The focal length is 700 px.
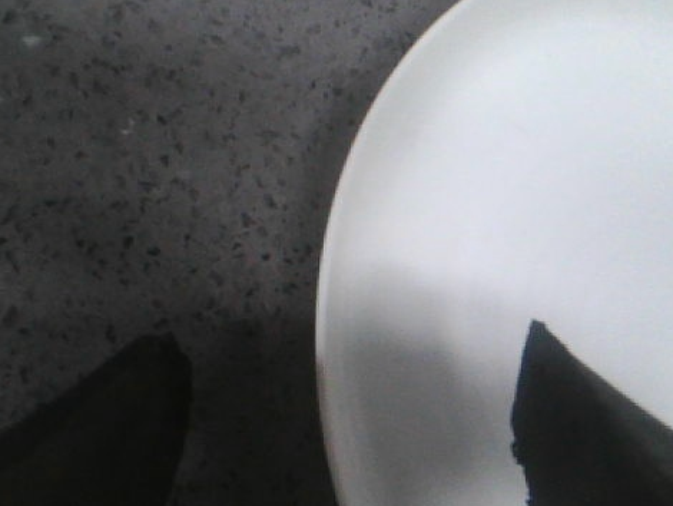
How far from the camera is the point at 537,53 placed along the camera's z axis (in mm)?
173

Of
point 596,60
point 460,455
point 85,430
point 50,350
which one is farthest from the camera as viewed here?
point 596,60

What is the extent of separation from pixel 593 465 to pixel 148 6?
12.4cm

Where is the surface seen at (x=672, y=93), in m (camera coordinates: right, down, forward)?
(0.092, -0.044, 0.191)

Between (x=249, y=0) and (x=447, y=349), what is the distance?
0.091 meters

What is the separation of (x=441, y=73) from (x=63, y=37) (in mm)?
80

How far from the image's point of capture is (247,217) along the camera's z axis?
0.151 m

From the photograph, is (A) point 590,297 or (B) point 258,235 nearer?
(B) point 258,235

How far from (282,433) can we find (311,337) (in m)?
0.021

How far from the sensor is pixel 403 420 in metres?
0.156

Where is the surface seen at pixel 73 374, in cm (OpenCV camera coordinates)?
(-5.0, 2.3, 13.6)

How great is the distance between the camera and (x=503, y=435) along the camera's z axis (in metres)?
0.163

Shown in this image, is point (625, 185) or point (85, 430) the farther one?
point (625, 185)

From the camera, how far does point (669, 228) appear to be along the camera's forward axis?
0.187 metres

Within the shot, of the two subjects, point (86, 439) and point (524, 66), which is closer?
point (86, 439)

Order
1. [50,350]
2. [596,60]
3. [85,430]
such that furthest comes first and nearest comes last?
[596,60] → [50,350] → [85,430]

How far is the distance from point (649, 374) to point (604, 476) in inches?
3.96

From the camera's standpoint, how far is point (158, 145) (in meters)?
0.147

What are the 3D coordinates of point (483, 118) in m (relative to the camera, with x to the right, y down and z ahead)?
(0.036, -0.033, 0.169)

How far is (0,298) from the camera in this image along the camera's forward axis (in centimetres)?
13.4

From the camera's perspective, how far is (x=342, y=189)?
0.449ft

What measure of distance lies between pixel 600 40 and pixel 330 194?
0.084 metres

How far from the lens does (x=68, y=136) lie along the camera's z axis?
0.466 feet
